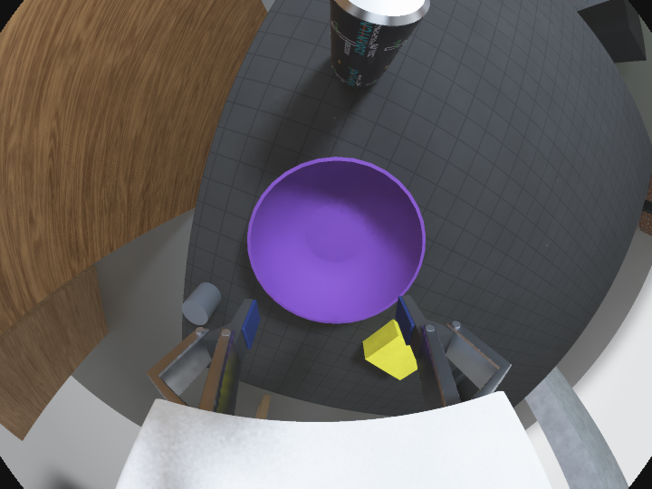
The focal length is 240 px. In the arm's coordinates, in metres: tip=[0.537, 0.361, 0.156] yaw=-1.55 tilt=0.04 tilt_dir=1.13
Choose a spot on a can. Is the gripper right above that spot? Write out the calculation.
Can: at (370, 35)
Going straight down, the gripper lands at: (330, 237)
Error right in the image ≈ 0.025 m
Error up in the image ≈ 0.157 m
Image right, in the arm's axes = (cos(yaw), sin(yaw)) = (cos(-1.55), sin(-1.55)) = (0.021, -1.000)
Image up, in the arm's axes = (-sin(yaw), cos(yaw)) = (1.000, 0.021)
Move = error right * image right + error up * image up = 0.025 * (0.021, -1.000) + 0.157 * (1.000, 0.021) = (0.158, -0.022) m
Target = tip + move = (0.537, 0.361) + (0.158, -0.022) = (0.695, 0.339) m
Distance to move = sqrt(0.158^2 + (-0.022)^2) = 0.160 m
Lined up (within 0.02 m)? 0.160 >= 0.02, so no
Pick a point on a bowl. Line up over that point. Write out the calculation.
Bowl: at (336, 240)
Going straight down, the gripper lands at: (330, 237)
Error right in the image ≈ 0.007 m
Error up in the image ≈ -0.003 m
Image right, in the arm's axes = (cos(yaw), sin(yaw)) = (cos(-1.55), sin(-1.55)) = (0.021, -1.000)
Image up, in the arm's axes = (-sin(yaw), cos(yaw)) = (1.000, 0.021)
Move = error right * image right + error up * image up = 0.007 * (0.021, -1.000) + (-0.003) * (1.000, 0.021) = (-0.003, -0.007) m
Target = tip + move = (0.537, 0.361) + (-0.003, -0.007) = (0.534, 0.354) m
Distance to move = sqrt((-0.003)^2 + (-0.007)^2) = 0.008 m
Lined up already (within 0.02 m)? 0.008 < 0.02, so yes
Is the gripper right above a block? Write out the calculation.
Block: at (390, 351)
Going straight down, the gripper lands at: (330, 237)
Error right in the image ≈ 0.075 m
Error up in the image ≈ -0.141 m
Image right, in the arm's axes = (cos(yaw), sin(yaw)) = (cos(-1.55), sin(-1.55)) = (0.021, -1.000)
Image up, in the arm's axes = (-sin(yaw), cos(yaw)) = (1.000, 0.021)
Move = error right * image right + error up * image up = 0.075 * (0.021, -1.000) + (-0.141) * (1.000, 0.021) = (-0.139, -0.078) m
Target = tip + move = (0.537, 0.361) + (-0.139, -0.078) = (0.398, 0.283) m
Distance to move = sqrt((-0.139)^2 + (-0.078)^2) = 0.159 m
Lined up (within 0.02 m)? 0.159 >= 0.02, so no
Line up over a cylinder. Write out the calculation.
Cylinder: at (201, 303)
Going straight down, the gripper lands at: (330, 237)
Error right in the image ≈ -0.149 m
Error up in the image ≈ -0.066 m
Image right, in the arm's axes = (cos(yaw), sin(yaw)) = (cos(-1.55), sin(-1.55)) = (0.021, -1.000)
Image up, in the arm's axes = (-sin(yaw), cos(yaw)) = (1.000, 0.021)
Move = error right * image right + error up * image up = -0.149 * (0.021, -1.000) + (-0.066) * (1.000, 0.021) = (-0.069, 0.148) m
Target = tip + move = (0.537, 0.361) + (-0.069, 0.148) = (0.468, 0.509) m
Distance to move = sqrt((-0.069)^2 + 0.148^2) = 0.163 m
Lined up already (within 0.02 m)? 0.163 >= 0.02, so no
